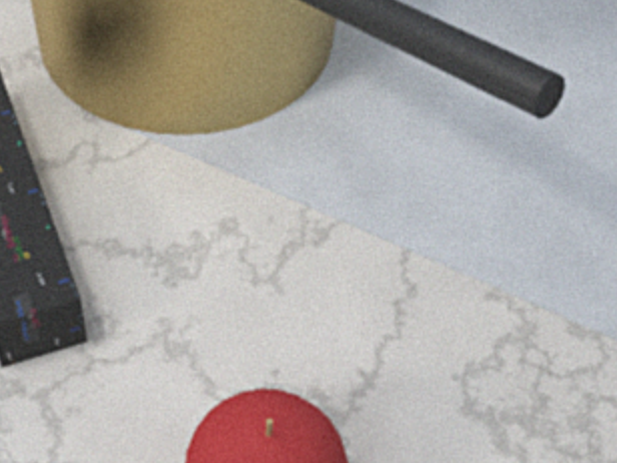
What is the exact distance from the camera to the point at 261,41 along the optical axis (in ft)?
2.08

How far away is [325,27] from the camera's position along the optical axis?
0.68 meters

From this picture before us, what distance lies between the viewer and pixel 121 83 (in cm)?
64.7

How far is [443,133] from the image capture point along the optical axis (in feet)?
2.26

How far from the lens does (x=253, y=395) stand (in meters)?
0.50

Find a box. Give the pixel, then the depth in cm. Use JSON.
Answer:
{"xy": [5, 217], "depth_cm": 58.0}

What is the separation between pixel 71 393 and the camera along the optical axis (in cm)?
56.2

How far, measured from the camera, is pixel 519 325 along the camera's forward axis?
606 millimetres
